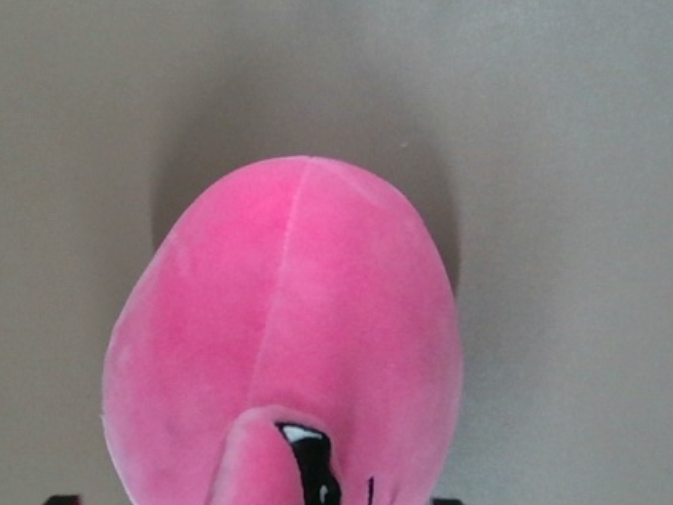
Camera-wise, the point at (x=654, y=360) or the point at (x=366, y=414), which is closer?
the point at (x=366, y=414)
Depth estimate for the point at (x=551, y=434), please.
29.8 cm
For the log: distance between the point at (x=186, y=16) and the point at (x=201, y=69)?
2.3 cm
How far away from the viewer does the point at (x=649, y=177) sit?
26.0 cm
